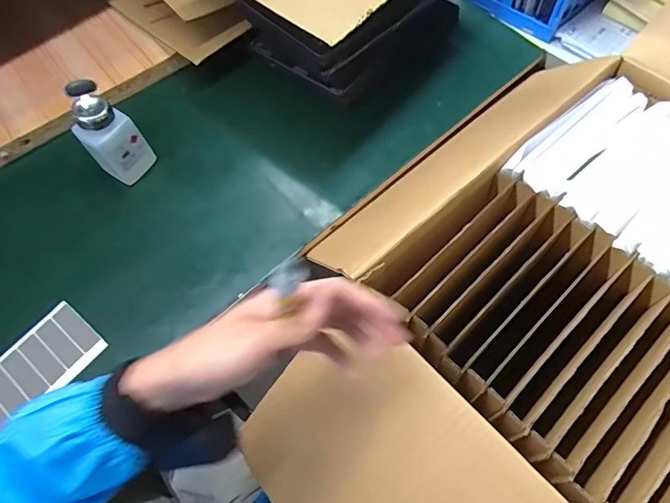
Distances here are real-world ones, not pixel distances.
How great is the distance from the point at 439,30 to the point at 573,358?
0.47 m

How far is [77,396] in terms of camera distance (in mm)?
316

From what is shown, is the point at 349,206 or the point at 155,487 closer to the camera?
the point at 349,206

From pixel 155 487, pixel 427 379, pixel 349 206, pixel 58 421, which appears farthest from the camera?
pixel 155 487

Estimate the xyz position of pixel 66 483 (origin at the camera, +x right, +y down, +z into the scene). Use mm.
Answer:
(-186, 161, 313)

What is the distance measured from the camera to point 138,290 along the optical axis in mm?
575

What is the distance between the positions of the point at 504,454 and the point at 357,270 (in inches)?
8.38

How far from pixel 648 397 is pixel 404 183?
1.106 ft

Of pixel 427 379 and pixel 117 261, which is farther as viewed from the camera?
pixel 117 261

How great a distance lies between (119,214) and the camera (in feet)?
1.91

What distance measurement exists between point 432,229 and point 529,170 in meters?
0.13

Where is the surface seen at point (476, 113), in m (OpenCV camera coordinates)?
(0.191, -0.186, 0.605)

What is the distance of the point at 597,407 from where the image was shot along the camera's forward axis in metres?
0.42

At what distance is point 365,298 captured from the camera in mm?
294

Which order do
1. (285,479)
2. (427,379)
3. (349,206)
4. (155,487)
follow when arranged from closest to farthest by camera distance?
(427,379) → (285,479) → (349,206) → (155,487)

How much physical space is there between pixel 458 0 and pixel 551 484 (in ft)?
2.05

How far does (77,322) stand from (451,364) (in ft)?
1.36

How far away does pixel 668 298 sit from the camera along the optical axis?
0.43m

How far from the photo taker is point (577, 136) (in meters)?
0.51

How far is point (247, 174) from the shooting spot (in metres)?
0.58

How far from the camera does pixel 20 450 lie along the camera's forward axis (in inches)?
11.67

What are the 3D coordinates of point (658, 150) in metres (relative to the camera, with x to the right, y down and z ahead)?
(0.359, -0.112, 0.499)

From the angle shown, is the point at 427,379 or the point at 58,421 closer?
the point at 58,421
